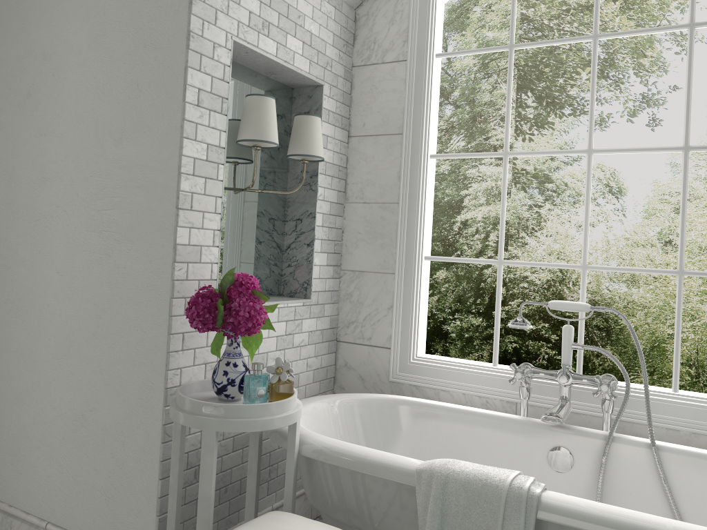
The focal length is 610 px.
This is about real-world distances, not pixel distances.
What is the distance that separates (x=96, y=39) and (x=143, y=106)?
0.44 m

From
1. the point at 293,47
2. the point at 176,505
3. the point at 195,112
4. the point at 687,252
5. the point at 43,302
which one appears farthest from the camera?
the point at 687,252

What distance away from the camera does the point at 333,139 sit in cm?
321

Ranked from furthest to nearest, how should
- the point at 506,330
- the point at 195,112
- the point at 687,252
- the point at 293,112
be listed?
the point at 506,330, the point at 687,252, the point at 293,112, the point at 195,112

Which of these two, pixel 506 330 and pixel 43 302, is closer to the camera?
pixel 43 302

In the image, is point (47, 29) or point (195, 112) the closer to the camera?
point (195, 112)

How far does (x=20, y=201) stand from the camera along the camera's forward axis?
2.77 metres

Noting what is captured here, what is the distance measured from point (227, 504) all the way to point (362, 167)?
69.4 inches

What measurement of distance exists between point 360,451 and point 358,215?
152 centimetres

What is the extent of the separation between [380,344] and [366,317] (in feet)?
0.52

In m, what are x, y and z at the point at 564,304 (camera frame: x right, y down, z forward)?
(0.89, 0.28, 2.57)

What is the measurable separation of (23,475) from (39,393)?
373 millimetres

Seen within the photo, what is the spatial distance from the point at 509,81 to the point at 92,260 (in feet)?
6.73

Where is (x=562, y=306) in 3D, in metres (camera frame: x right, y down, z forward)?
(0.88, 0.28, 2.58)

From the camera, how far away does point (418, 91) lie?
314 centimetres

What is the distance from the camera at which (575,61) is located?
303 inches

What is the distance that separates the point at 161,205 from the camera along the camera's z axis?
232cm

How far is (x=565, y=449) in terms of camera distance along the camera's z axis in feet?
7.97

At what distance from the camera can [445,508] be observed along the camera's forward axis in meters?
1.78

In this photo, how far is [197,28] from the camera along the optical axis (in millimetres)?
2326

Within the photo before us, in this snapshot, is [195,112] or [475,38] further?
[475,38]

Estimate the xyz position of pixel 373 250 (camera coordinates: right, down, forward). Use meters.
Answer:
(0.11, 0.06, 3.23)

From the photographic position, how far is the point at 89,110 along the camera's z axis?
8.40 ft
